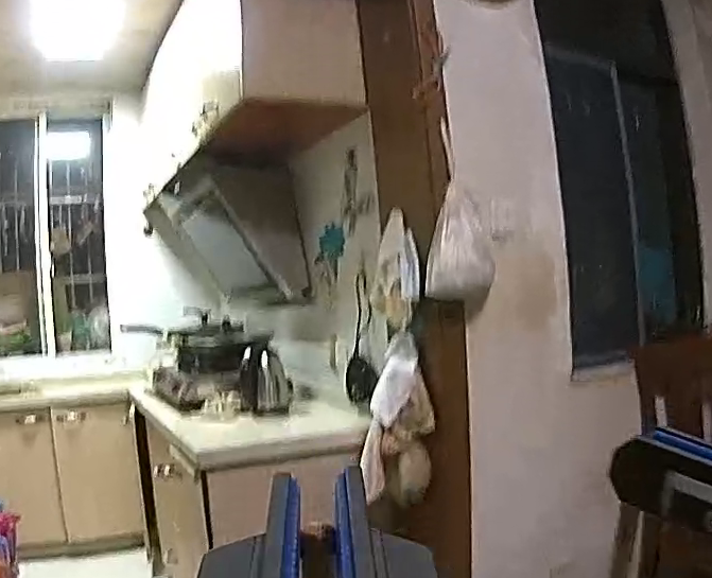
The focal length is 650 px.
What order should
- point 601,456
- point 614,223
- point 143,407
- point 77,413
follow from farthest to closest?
point 77,413 > point 143,407 > point 614,223 > point 601,456

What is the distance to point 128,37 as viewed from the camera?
2630mm

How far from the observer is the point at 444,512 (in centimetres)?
156.1

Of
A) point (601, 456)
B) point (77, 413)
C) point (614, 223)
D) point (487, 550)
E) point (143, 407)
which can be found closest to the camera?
point (487, 550)

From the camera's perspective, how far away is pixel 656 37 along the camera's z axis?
213.9cm

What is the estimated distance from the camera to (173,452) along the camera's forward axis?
1.812 m

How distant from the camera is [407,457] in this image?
153.1 cm

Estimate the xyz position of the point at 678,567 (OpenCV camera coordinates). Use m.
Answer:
(0.981, 0.817, 1.657)

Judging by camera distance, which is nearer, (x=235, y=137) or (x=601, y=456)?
(x=601, y=456)

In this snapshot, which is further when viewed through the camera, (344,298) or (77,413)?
(77,413)

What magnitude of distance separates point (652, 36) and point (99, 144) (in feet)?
9.184

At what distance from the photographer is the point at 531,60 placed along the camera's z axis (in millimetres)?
1682

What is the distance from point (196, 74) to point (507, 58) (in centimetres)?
104.1

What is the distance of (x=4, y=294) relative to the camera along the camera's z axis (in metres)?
3.086

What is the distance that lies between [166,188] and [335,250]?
95.4 centimetres

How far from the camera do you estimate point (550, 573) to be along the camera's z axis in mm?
1638

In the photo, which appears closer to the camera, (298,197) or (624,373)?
(624,373)

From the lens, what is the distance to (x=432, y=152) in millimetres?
1527

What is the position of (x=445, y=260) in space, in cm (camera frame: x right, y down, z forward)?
(20.0, -6.5, 145.9)

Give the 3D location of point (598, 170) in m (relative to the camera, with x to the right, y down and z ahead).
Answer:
(0.747, -0.367, 1.887)

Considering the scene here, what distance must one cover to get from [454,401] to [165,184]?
1.638m

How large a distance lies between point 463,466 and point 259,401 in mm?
737

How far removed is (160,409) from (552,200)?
57.83 inches
